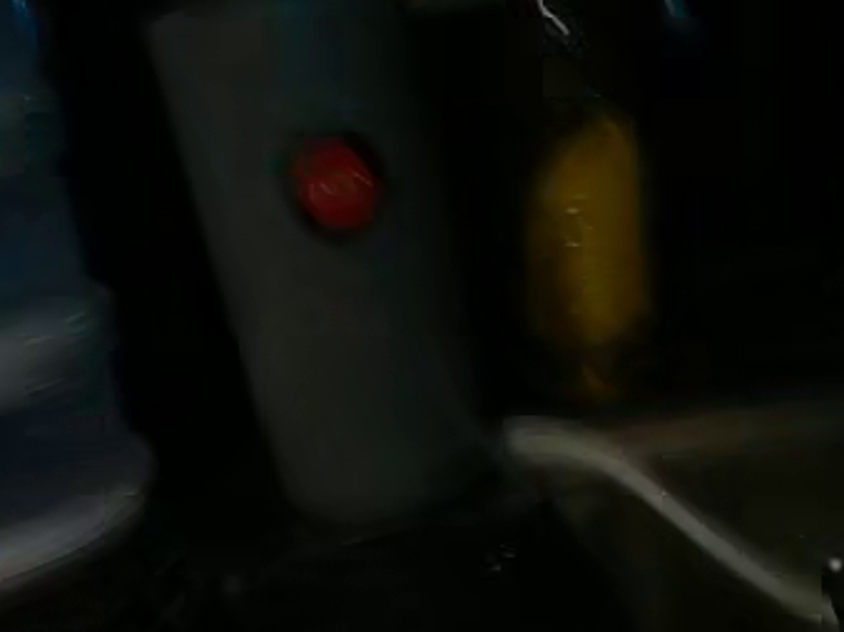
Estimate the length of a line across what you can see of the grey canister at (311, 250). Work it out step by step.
Physical size: about 10.9 cm
Endpoints: (218, 278), (445, 212)
Size in the image = sqrt((445 - 218)^2 + (278 - 212)^2) = 236 px
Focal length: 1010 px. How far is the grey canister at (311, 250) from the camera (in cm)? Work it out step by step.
Distance from the camera = focal length * physical size / size in the image = 1010 * 10.9 / 236 = 46.6 cm
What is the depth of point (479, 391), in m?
0.512
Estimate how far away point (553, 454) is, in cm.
54.9
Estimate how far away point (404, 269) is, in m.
0.456
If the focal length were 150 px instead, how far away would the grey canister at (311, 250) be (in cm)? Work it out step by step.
Distance from the camera = focal length * physical size / size in the image = 150 * 10.9 / 236 = 6.9 cm
